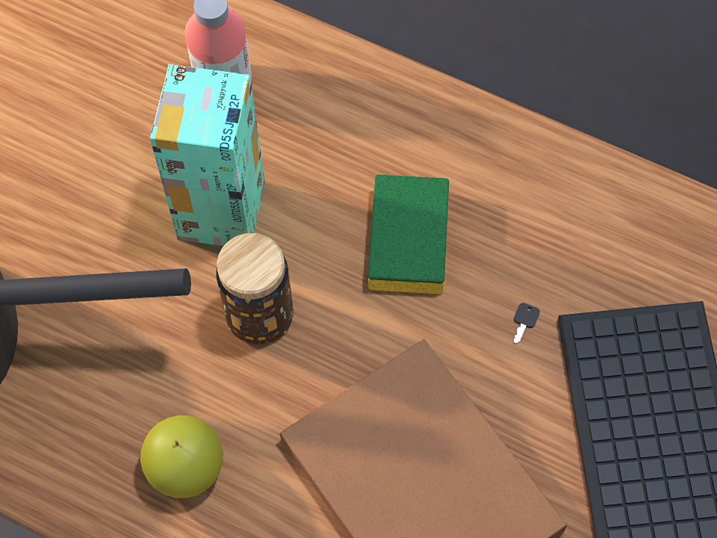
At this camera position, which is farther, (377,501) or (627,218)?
(627,218)

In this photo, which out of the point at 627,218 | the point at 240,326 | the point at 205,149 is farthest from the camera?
the point at 627,218

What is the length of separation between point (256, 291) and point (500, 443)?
0.245 metres

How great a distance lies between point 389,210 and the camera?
1.373 m

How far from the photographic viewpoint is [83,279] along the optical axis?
123.8 centimetres

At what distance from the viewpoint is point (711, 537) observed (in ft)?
4.117

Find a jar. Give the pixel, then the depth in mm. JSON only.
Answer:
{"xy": [255, 288], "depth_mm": 1251}

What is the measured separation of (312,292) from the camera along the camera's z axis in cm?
137.2

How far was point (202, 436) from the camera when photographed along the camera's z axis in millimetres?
1254

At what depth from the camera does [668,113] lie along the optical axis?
174.8 cm

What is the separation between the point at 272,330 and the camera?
1325mm

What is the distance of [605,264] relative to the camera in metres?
1.381

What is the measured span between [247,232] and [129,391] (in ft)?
0.578

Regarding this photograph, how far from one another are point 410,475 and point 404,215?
24.2 cm

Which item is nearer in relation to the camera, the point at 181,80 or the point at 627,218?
the point at 181,80

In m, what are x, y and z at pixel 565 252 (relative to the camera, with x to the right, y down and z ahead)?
(0.190, -0.015, 1.386)

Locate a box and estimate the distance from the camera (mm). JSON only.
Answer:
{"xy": [208, 154], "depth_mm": 1235}

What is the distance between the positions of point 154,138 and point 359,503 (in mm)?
347

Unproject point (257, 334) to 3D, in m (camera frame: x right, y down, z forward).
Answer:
(-0.089, 0.057, 1.324)
